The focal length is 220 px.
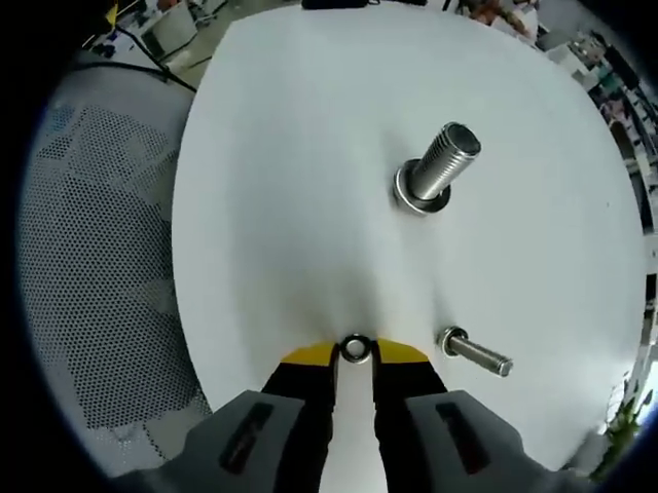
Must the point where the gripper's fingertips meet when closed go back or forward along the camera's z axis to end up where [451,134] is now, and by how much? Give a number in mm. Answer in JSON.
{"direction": "back", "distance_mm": 54}

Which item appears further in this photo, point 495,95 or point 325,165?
point 495,95

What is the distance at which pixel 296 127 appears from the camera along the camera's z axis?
0.480 feet

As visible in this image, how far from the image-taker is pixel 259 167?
0.461 feet

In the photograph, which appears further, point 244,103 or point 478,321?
point 244,103

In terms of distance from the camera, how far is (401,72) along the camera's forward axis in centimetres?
16.1

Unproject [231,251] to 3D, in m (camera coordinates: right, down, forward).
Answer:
(-0.074, 0.003, 0.131)

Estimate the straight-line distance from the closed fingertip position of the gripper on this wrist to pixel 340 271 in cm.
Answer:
4.2

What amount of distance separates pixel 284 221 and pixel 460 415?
135 millimetres

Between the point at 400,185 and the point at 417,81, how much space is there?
13.7 cm

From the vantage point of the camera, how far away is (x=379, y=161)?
0.469ft

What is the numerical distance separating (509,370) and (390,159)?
0.148 meters

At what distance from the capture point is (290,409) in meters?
0.053

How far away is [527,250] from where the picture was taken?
0.137 m

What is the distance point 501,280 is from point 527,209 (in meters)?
0.078

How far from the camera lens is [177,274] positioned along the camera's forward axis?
128mm

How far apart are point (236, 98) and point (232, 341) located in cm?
20.9

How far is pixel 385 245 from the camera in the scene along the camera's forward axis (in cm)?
13.4

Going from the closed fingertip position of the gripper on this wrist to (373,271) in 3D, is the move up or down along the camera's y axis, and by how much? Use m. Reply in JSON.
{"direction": "up", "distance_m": 0.040}

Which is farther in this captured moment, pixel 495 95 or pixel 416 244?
pixel 495 95

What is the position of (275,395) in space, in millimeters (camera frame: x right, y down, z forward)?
(-23, 51, 59)

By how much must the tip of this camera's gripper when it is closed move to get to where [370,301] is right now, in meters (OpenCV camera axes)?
(0.006, -0.022, 0.002)

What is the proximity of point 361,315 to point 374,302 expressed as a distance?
12 millimetres

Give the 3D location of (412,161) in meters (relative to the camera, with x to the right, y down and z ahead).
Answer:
(0.044, -0.054, 0.125)

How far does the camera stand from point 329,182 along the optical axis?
140mm
